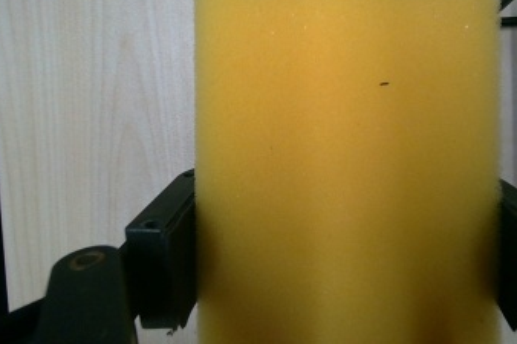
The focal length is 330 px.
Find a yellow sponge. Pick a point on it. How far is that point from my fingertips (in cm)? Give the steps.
Where the fingertips would meet: at (328, 179), depth ≈ 11.2 cm
Yellow sponge: at (346, 161), depth ≈ 6.0 cm
Ahead = object depth - fingertip depth = 6.0 - 11.2 = -5.2 cm
Right of the fingertips ≈ -0.1 cm
Down from the fingertips ≈ -0.6 cm
Distance = √(ahead² + right² + down²) = √((-5.2)² + (-0.1)² + (-0.6)²) = 5.2 cm
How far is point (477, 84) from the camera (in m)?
0.062
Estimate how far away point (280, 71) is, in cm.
6.0
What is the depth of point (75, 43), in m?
0.164
